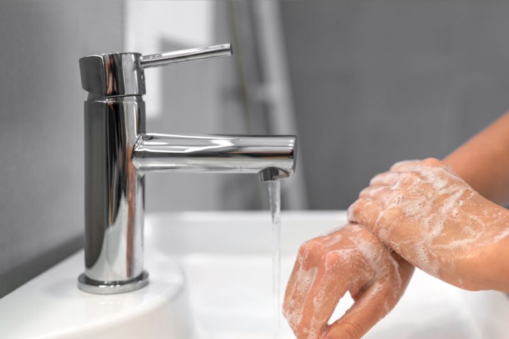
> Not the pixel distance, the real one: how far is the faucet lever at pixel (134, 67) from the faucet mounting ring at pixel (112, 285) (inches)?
6.8 in
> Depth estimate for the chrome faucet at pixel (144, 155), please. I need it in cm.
66.5 cm
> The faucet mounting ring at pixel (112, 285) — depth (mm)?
693 mm
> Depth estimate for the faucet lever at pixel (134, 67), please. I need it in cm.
65.6 cm
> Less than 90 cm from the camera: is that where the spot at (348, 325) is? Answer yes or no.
Yes
